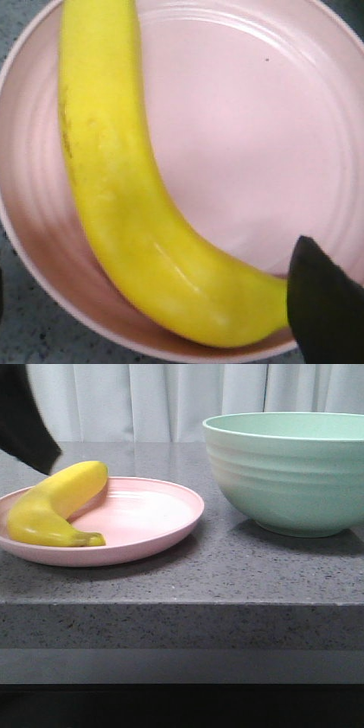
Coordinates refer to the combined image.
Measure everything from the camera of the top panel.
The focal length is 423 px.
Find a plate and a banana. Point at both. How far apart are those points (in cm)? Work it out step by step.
Plate: at (269, 147), depth: about 22.4 cm
Banana: at (112, 173), depth: about 17.0 cm
Gap across the image: about 7.9 cm
Depth gap = 22.4 - 17.0 = 5.4 cm
Total distance = sqrt(gap across the image^2 + depth gap^2) = sqrt(7.9^2 + 5.4^2) = 9.6 cm
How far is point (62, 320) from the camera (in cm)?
19.3
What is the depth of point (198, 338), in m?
0.17
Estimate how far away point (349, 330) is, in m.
0.08
